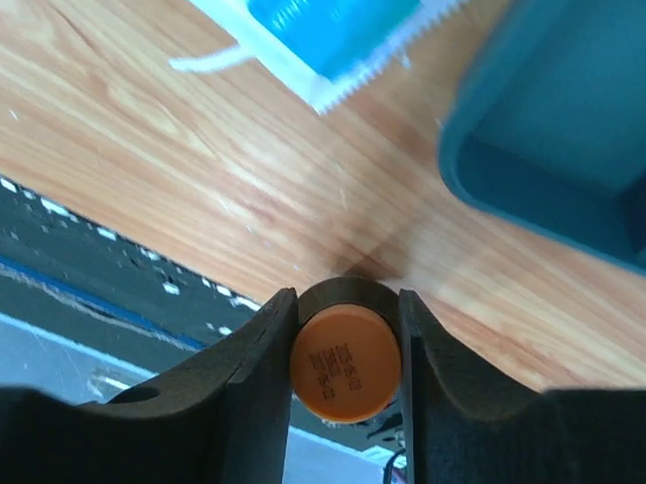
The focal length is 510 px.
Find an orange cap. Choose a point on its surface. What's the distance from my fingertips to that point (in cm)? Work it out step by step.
Where the fingertips would meet: at (348, 298), depth ~ 14.9 cm
Orange cap: at (343, 351), depth ~ 12.3 cm
Ahead = object depth - fingertip depth = 12.3 - 14.9 = -2.6 cm
Right of the fingertips ~ 0.0 cm
Down from the fingertips ~ 1.0 cm
Distance = sqrt(ahead**2 + right**2 + down**2) = sqrt((-2.6)**2 + 0.0**2 + 1.0**2) = 2.8 cm
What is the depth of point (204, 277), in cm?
23.9
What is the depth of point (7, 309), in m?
0.279
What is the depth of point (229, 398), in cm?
7.0
